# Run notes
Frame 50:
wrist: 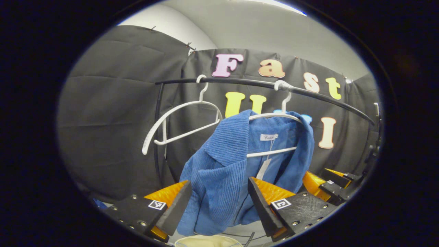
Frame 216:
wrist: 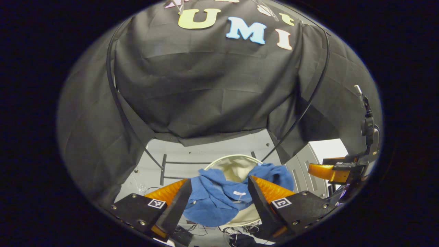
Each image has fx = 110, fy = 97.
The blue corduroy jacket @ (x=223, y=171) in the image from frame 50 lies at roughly 15.8 cm from the camera.
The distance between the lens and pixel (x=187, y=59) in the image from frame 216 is 59.9 cm.
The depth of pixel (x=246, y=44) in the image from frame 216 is 58.1 cm.
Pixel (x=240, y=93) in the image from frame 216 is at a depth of 87.2 cm.
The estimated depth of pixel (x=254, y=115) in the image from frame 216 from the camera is 108.8 cm.
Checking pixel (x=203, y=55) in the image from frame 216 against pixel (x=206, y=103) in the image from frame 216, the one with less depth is pixel (x=203, y=55) in the image from frame 216.
